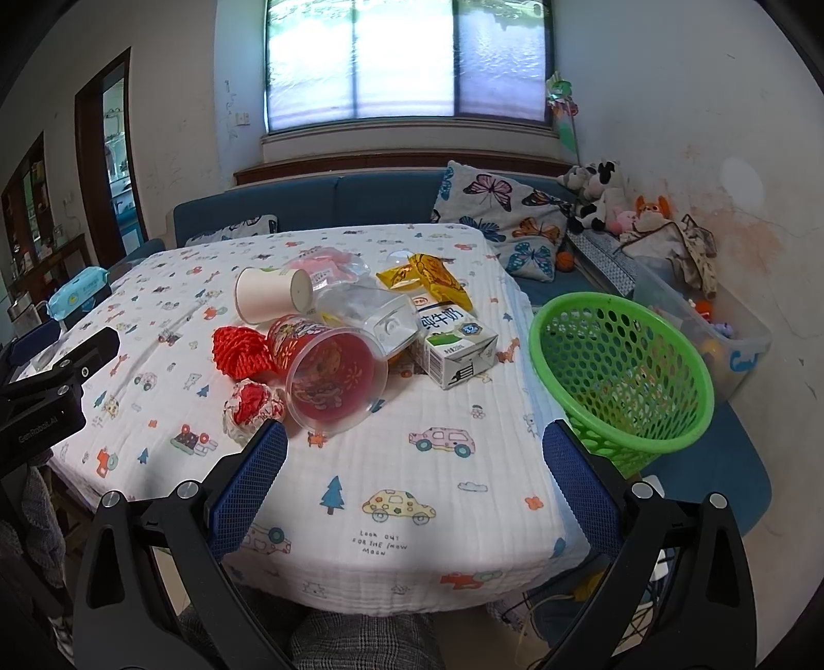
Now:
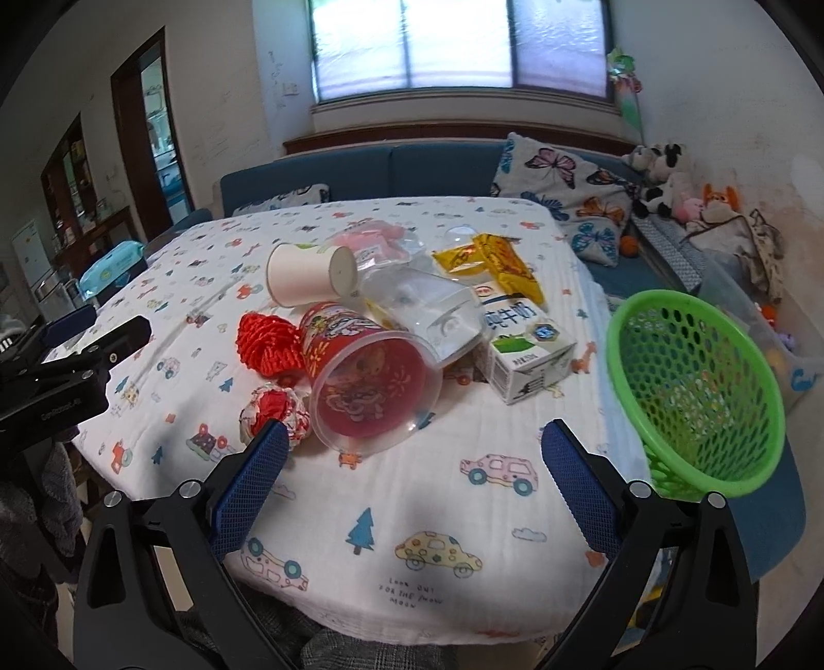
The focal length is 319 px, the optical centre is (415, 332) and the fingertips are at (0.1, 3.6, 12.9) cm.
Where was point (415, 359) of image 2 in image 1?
[365, 354]
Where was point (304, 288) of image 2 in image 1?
[268, 306]
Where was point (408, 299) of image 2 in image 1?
[357, 314]
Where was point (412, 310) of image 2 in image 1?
[360, 321]
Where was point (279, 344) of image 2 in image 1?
[252, 351]
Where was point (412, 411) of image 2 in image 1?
[365, 399]
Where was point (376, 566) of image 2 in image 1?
[347, 522]
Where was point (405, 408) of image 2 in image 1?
[359, 397]
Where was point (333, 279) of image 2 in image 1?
[294, 297]
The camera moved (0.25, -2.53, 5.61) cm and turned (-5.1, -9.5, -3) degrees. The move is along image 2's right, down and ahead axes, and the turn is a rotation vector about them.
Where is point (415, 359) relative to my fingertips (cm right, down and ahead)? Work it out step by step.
Match in image 1: (365, 354)
Lens distortion: small
Without the rotation = (365, 354) rotated by (5.1, 9.5, 3) degrees = (418, 324)
Shift in y = 324 - 359 = -35 px
Pixels from centre = 324 - 332 = -8 px
Depth = (focal length * move down - pixels from centre * move ahead) / shift = (319 * (-2.53) - (-8) * 5.61) / (-35) = (-807.07 - (-44.88)) / (-35) = -762.19 / (-35) = 21.8 cm
Right of the camera = (x - centre x) * depth / focal length = (415 - 415) * 21.8 / 319 = 0.0 cm
Down from the camera = (y - centre y) * depth / focal length = (359 - 332) * 21.8 / 319 = 1.8 cm
From the fingertips = (right, down, depth) - fingertips = (0.0, 1.8, 21.8) - (0.1, 3.6, 12.9) = (-0.1, -1.8, 8.9) cm
If I closed now, would that point be between the fingertips? no
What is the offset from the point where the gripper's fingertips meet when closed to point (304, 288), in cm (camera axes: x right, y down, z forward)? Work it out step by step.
Match in image 1: (268, 306)
Lens distortion: too large to triangulate
Estimated depth: about 30.5 cm
Right of the camera: about -11.2 cm
Down from the camera: about -4.4 cm
From the fingertips = (right, down, depth) - fingertips = (-11.2, -4.4, 30.5) - (0.1, 3.6, 12.9) = (-11.3, -8.0, 17.6) cm
If I closed now, would that point be between the fingertips? no
